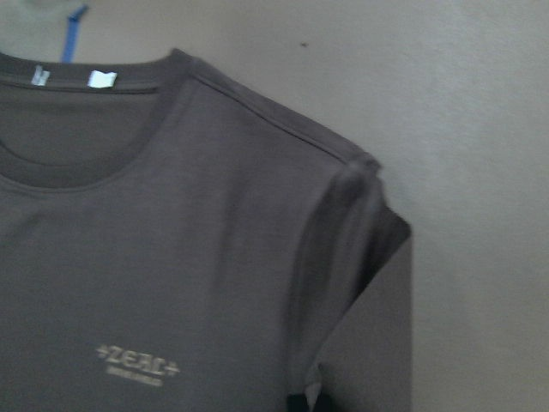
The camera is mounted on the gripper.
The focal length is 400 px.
Range to the point at 368,325? Tell me briefly.

From the viewpoint of this photo, the point at 368,325 is 209 mm away.

How far is the doubled-over sleeve from where the picture was taken? Tell me briefly. Write None for anything that's not in the picture.

The doubled-over sleeve appears at a camera distance of 240 mm.

What's the z-distance of the point at 155,39 from the camera? Tell me briefly.

The camera is separated from the point at 155,39 by 307 mm.

